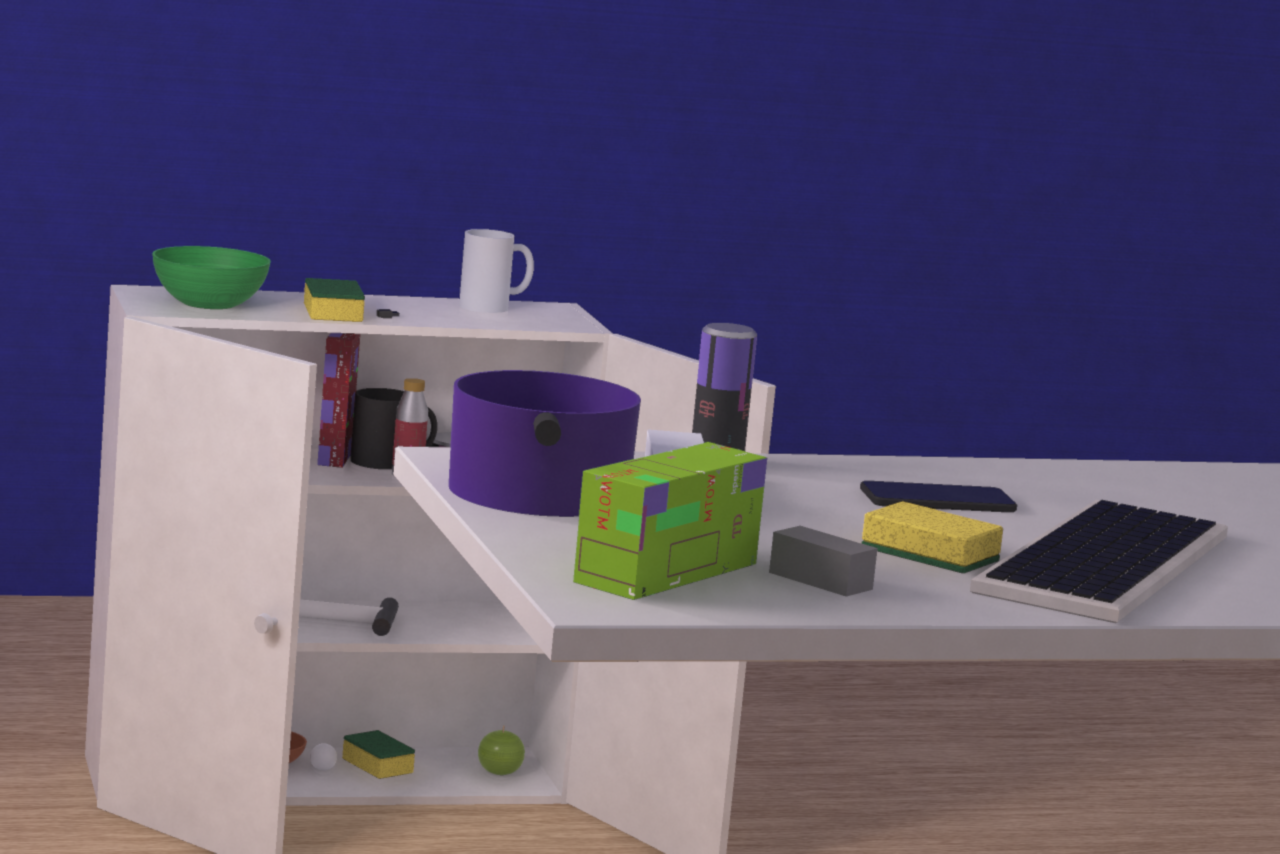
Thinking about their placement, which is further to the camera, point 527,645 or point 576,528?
point 527,645

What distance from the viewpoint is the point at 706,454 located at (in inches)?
101.57

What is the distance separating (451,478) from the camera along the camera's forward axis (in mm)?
2759

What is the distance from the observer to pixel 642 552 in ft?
8.094

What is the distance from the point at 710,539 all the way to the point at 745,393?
406 mm

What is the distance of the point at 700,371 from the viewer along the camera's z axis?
2.932 m

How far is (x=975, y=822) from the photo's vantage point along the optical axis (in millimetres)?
4597

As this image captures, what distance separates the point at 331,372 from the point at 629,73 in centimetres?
117.6

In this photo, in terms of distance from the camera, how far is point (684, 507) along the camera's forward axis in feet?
8.214

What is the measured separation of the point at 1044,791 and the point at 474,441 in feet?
7.423

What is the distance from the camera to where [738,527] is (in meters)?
2.578

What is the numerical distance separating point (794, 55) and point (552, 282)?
587 millimetres

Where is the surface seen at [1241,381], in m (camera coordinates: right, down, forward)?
(1.140, -0.086, 5.788)

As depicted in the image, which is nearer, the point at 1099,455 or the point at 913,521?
the point at 913,521

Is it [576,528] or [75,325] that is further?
[75,325]

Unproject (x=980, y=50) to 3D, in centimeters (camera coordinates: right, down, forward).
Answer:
(61.2, -67.6, 548.8)

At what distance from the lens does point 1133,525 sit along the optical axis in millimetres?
2805
